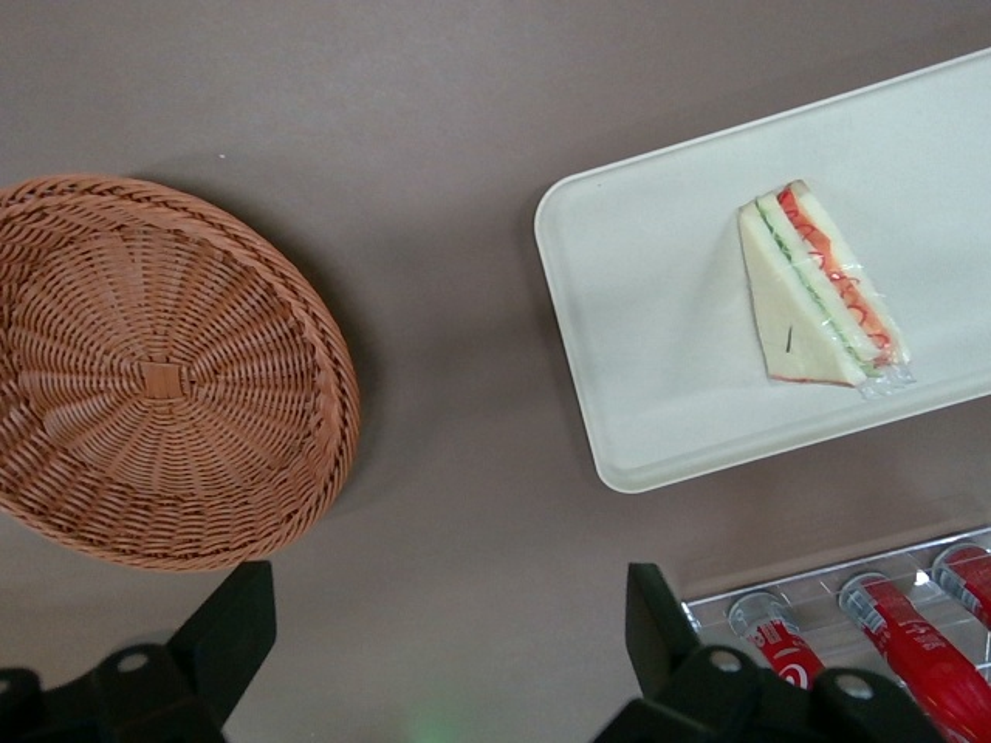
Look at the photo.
From the current fingertip position, the tray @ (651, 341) is reached by moving 0.13 m to the right, 0.03 m up and 0.31 m forward.
The TCP, moving up or down in the tool frame to center on the sandwich, needs to go 0.07 m up.
In the pointing direction, the distance still to close between the jaws and the sandwich is 0.24 m.
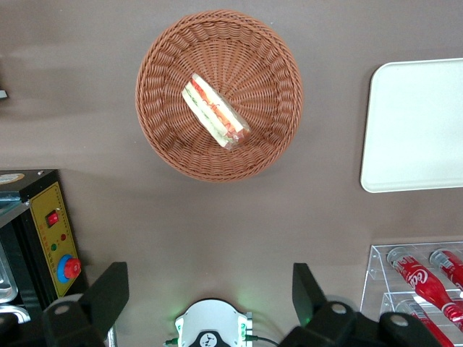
From the current fingertip position, the basket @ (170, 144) is reached by moving 0.11 m to the left, 0.05 m up and 0.39 m forward.
The TCP, moving up or down in the tool frame to center on the sandwich, needs to go 0.11 m up.
In the pointing direction, the distance still to close between the jaws and the sandwich is 0.32 m.
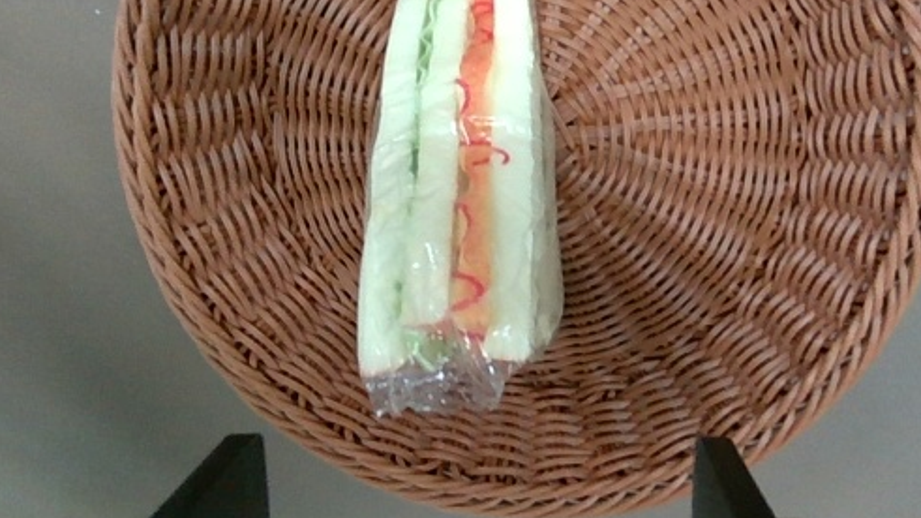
From the current fingertip position, the basket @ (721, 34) is reached by moving 0.08 m to the right, 0.10 m up and 0.13 m forward.
The TCP, moving up or down in the tool frame to center on the sandwich, needs to go 0.05 m up.
In the pointing direction, the distance still to close between the jaws and the sandwich is 0.05 m.
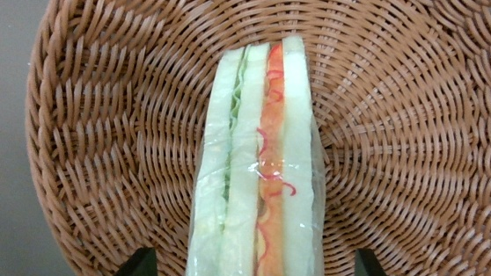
From the current fingertip position, the basket @ (422, 105) is reached by moving 0.09 m to the right, 0.07 m up and 0.05 m forward.
The TCP, moving up or down in the tool frame to center on the sandwich @ (255, 220), needs to go 0.03 m up.
